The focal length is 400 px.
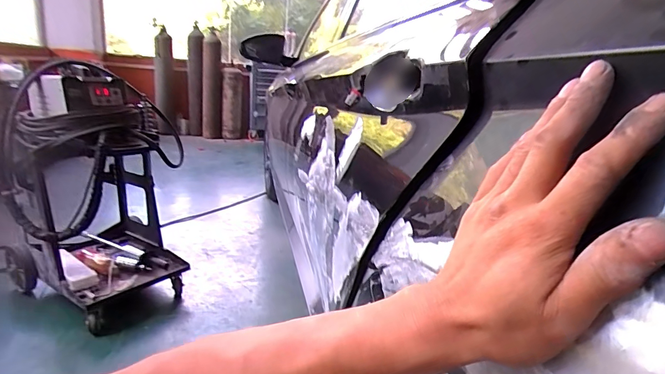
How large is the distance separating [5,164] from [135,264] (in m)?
0.536

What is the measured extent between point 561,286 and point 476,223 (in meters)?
0.061

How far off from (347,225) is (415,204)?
18.6 cm

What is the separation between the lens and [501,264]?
0.204 metres

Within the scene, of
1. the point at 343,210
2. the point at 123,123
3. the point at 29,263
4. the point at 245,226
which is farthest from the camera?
the point at 245,226

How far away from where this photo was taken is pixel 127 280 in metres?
1.471

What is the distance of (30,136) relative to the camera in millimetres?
1229

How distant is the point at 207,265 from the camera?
188.1cm

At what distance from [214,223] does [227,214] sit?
15.2 cm

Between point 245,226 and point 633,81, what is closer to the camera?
point 633,81

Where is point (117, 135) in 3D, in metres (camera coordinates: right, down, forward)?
(-0.739, -0.178, 1.374)

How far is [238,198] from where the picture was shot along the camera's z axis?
290.3 centimetres

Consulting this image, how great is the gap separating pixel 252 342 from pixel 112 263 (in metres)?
1.463

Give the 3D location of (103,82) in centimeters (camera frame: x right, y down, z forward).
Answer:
(-74.3, -33.8, 129.4)

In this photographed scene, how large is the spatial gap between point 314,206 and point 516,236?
26.04 inches

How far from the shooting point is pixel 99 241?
164.3 cm

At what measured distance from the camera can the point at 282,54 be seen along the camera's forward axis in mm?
1858

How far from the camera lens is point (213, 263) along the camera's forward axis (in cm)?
190.1

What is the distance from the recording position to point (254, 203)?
279.0 centimetres

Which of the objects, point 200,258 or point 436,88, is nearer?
point 436,88

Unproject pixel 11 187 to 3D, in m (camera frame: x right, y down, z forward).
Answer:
(-1.022, 0.002, 1.274)

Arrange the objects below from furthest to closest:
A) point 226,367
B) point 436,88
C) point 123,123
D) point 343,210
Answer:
point 123,123 > point 343,210 > point 436,88 > point 226,367

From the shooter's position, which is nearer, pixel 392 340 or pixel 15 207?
pixel 392 340
